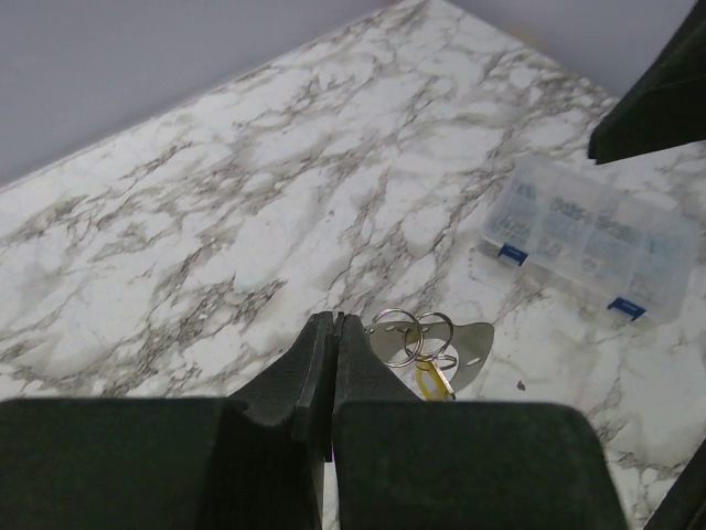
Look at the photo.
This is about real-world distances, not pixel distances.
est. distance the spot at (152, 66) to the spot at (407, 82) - 353 mm
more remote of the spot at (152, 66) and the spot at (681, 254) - the spot at (152, 66)
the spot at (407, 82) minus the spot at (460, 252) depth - 156 mm
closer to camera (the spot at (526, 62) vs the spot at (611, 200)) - the spot at (611, 200)
